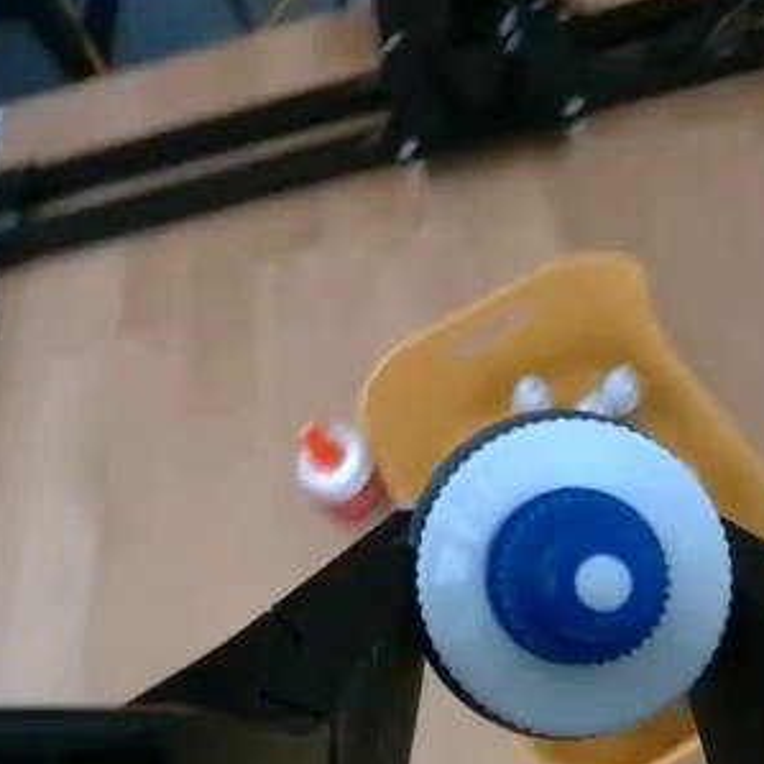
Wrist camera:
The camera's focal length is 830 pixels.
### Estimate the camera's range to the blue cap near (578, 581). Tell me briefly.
It's 6.9 cm away.

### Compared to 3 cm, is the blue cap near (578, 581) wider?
no

